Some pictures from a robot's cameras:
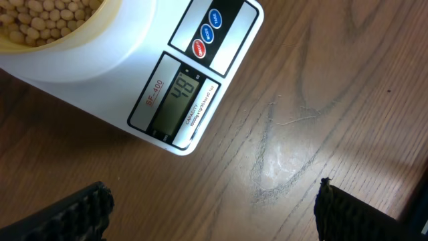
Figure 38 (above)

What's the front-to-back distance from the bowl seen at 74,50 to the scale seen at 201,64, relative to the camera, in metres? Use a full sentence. The depth gap between the bowl seen at 74,50 and the farther scale seen at 201,64 is 0.058 meters.
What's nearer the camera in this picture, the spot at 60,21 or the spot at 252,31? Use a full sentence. When the spot at 60,21 and the spot at 252,31 are compared by distance to the camera, the closer is the spot at 60,21.
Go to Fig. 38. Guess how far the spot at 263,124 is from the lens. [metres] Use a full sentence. The camera's distance to the spot at 263,124 comes out to 0.217 meters.
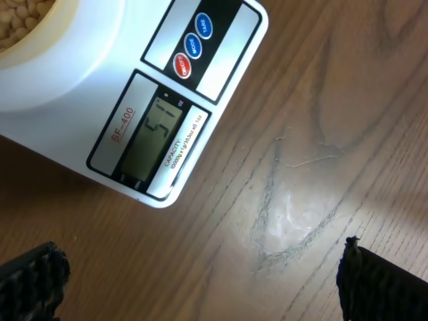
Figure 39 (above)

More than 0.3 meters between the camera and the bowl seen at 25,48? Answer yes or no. No.
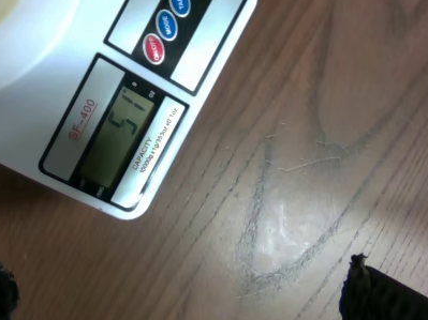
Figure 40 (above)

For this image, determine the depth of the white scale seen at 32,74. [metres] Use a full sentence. From the viewpoint of this photo, the white scale seen at 32,74 is 0.164 meters away.
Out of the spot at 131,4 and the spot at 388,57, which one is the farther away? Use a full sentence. Of the spot at 131,4 and the spot at 388,57, the more remote from the camera is the spot at 388,57.
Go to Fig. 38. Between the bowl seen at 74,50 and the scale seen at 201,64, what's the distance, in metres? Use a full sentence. The distance from the bowl seen at 74,50 to the scale seen at 201,64 is 0.093 meters.
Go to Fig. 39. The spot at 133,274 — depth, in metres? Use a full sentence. The distance between the lens and the spot at 133,274 is 0.207 meters.
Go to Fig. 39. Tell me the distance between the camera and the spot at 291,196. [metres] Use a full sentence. Seen from the camera, the spot at 291,196 lies at a depth of 0.222 meters.
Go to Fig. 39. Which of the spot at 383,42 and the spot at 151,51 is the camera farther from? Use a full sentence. As for the spot at 383,42 and the spot at 151,51, the farther away is the spot at 383,42.
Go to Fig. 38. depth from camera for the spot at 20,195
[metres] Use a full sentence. From the look of it, the spot at 20,195 is 0.194 meters from the camera.
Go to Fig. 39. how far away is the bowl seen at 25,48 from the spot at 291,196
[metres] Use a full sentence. distance from the spot at 291,196 to the bowl seen at 25,48 is roughly 0.189 meters
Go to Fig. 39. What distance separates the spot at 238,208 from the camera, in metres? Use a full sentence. Along the camera's viewing axis, the spot at 238,208 is 0.216 meters out.
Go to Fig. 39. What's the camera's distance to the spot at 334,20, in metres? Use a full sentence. The range from the camera to the spot at 334,20 is 0.217 meters.
